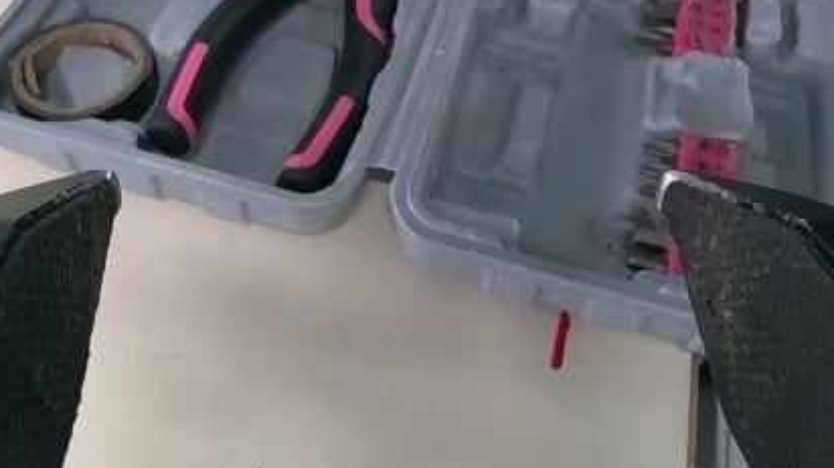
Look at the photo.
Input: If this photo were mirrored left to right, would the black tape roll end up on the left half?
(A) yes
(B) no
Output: B
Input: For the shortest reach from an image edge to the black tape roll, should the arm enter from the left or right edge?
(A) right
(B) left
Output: B
